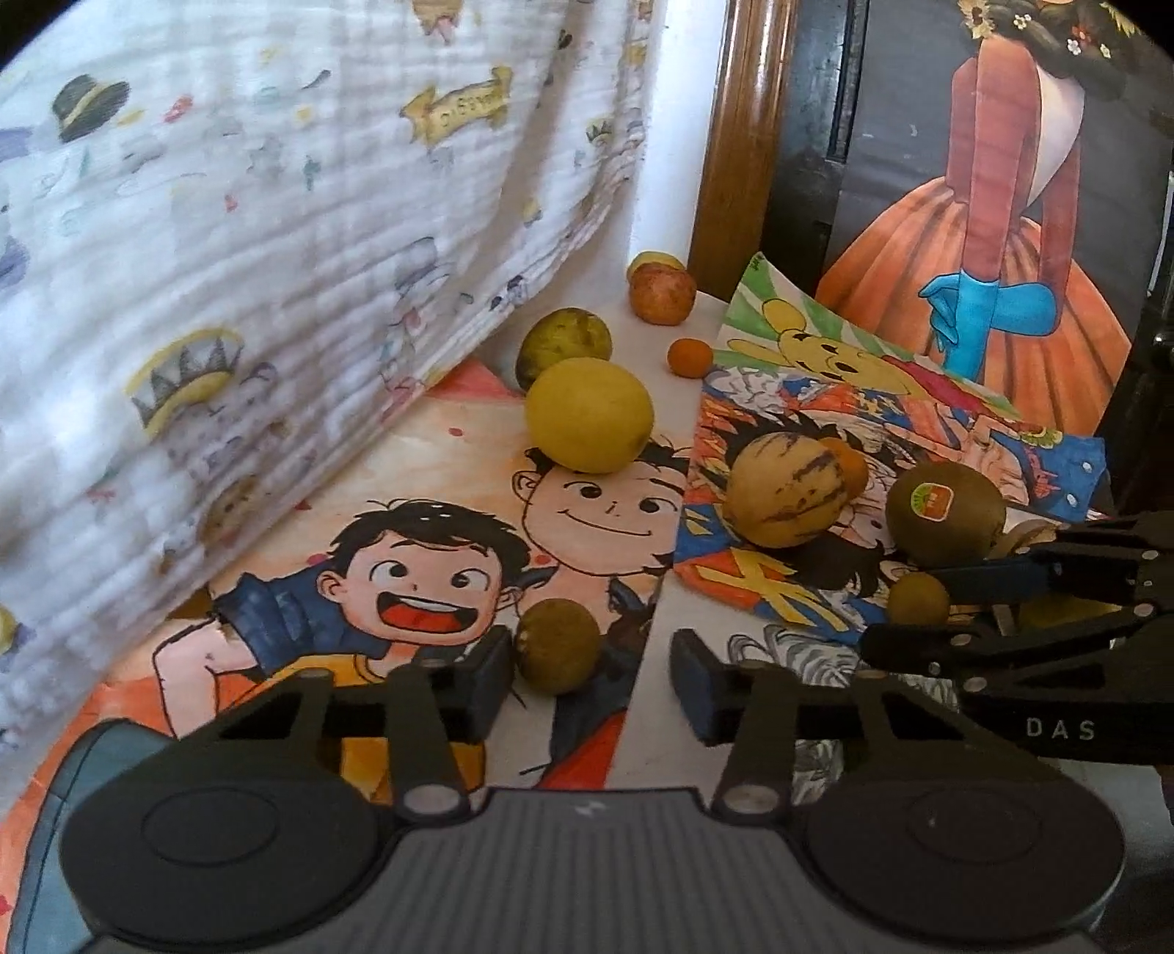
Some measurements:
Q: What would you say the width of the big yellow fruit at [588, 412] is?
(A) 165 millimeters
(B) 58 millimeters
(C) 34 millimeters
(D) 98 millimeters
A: B
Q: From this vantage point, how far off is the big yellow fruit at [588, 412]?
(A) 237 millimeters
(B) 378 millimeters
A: A
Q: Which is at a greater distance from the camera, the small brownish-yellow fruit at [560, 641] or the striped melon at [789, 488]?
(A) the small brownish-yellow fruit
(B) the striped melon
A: B
